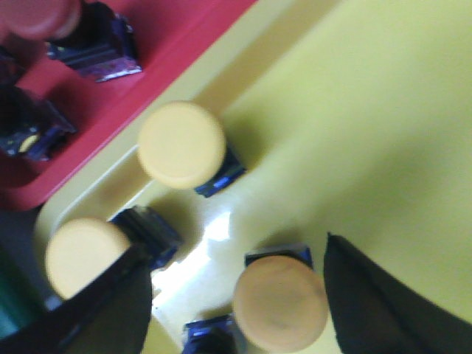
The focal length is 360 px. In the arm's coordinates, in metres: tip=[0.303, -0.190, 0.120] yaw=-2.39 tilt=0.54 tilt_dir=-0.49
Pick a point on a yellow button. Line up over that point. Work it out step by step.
Yellow button: at (181, 140)
Where the gripper would land: (254, 257)
Error right in the image ≈ -0.029 m
Error up in the image ≈ 0.049 m
Image right, in the arm's axes = (cos(yaw), sin(yaw)) = (cos(-2.39), sin(-2.39)) = (-0.731, -0.683)
Image up, in the arm's axes = (-sin(yaw), cos(yaw)) = (0.683, -0.731)
Move = error right × image right + error up × image up = -0.029 × (-0.731, -0.683) + 0.049 × (0.683, -0.731) = (0.055, -0.016) m
New position = tip + move = (0.303, -0.190) + (0.055, -0.016) = (0.358, -0.206) m
Distance to move = √(0.055² + (-0.016)²) = 0.057 m
Lined up before the move (within 0.02 m)? 0.057 ≥ 0.02, so no
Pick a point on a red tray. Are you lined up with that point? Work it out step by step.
Red tray: at (174, 29)
Where the gripper would land: (254, 257)
Error right in the image ≈ -0.057 m
Error up in the image ≈ 0.140 m
Image right, in the arm's axes = (cos(yaw), sin(yaw)) = (cos(-2.39), sin(-2.39)) = (-0.731, -0.683)
Image up, in the arm's axes = (-sin(yaw), cos(yaw)) = (0.683, -0.731)
Move = error right × image right + error up × image up = -0.057 × (-0.731, -0.683) + 0.140 × (0.683, -0.731) = (0.137, -0.063) m
New position = tip + move = (0.303, -0.190) + (0.137, -0.063) = (0.440, -0.253) m
Distance to move = √(0.137² + (-0.063)²) = 0.151 m
Lined up (within 0.02 m)? 0.151 ≥ 0.02, so no
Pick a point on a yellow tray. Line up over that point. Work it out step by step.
Yellow tray: at (341, 99)
Where the gripper would land: (254, 257)
Error right in the image ≈ 0.046 m
Error up in the image ≈ 0.086 m
Image right, in the arm's axes = (cos(yaw), sin(yaw)) = (cos(-2.39), sin(-2.39)) = (-0.731, -0.683)
Image up, in the arm's axes = (-sin(yaw), cos(yaw)) = (0.683, -0.731)
Move = error right × image right + error up × image up = 0.046 × (-0.731, -0.683) + 0.086 × (0.683, -0.731) = (0.025, -0.094) m
New position = tip + move = (0.303, -0.190) + (0.025, -0.094) = (0.328, -0.284) m
Distance to move = √(0.025² + (-0.094)²) = 0.097 m
Lined up before the move (within 0.02 m)? 0.097 ≥ 0.02, so no
